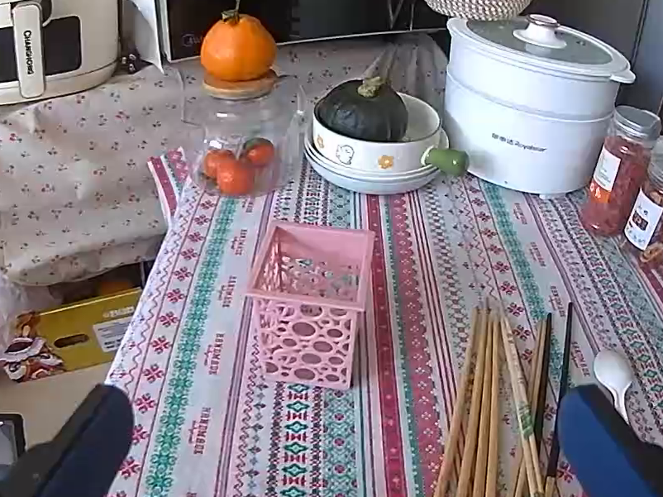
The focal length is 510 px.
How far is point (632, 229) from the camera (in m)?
0.493
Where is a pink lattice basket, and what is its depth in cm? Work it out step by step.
Position in the image: (308, 280)
Endpoints: (293, 382), (316, 225)
Apparent size = sqrt((316 - 293)^2 + (382 - 225)^2) = 159 px
Actual size ≈ 11.8 cm
Distance = focal length * actual size / apparent size = 510 * 11.8 / 159 = 37.8 cm
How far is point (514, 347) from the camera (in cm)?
40.2
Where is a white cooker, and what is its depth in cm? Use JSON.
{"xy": [533, 86], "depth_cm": 49.7}
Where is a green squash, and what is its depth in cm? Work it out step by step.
Position in the image: (368, 108)
Endpoints: (319, 101), (407, 113)
Apparent size = sqrt((407 - 319)^2 + (113 - 101)^2) = 89 px
Actual size ≈ 9.9 cm
Distance = focal length * actual size / apparent size = 510 * 9.9 / 89 = 56.7 cm
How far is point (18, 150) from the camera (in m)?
0.556
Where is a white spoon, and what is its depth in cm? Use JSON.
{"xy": [612, 370], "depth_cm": 37.7}
